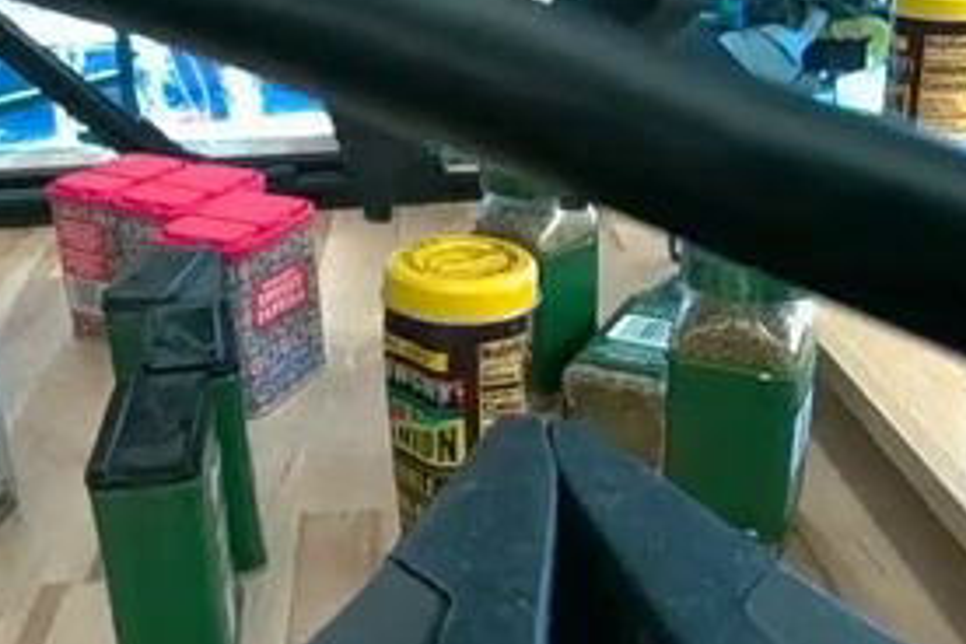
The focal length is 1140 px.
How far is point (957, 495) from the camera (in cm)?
36.1
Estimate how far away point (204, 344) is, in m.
0.282
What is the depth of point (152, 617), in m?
0.230
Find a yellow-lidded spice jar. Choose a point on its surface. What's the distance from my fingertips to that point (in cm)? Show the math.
Where the fingertips would meet: pixel (539, 465), depth ≈ 10.9 cm
Yellow-lidded spice jar: pixel (463, 278), depth ≈ 34.9 cm
Ahead = object depth − fingertip depth = 34.9 − 10.9 = 24.0 cm
Right of the fingertips ≈ 0.0 cm
Down from the fingertips ≈ -1.6 cm
Total distance = √(ahead² + right² + down²) = √(24.0² + 0.0² + (-1.6)²) = 24.1 cm
